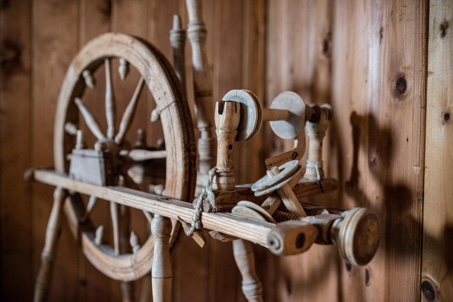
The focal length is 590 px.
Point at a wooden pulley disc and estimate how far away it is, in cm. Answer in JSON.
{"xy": [358, 236], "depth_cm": 73.6}
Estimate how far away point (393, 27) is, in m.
0.976
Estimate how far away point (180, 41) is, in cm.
113.5
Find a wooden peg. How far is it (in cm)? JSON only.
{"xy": [226, 143], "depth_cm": 84.2}
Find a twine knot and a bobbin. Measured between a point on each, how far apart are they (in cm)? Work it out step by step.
Twine knot: at (203, 197), depth ≈ 83.5 cm
Bobbin: at (277, 114), depth ≈ 91.5 cm
Gap across the image ≈ 16.5 cm
Depth gap = 91.5 − 83.5 = 8.0 cm
Distance = √(gap across the image² + depth gap²) = √(16.5² + 8.0²) = 18.3 cm
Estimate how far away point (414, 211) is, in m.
0.941
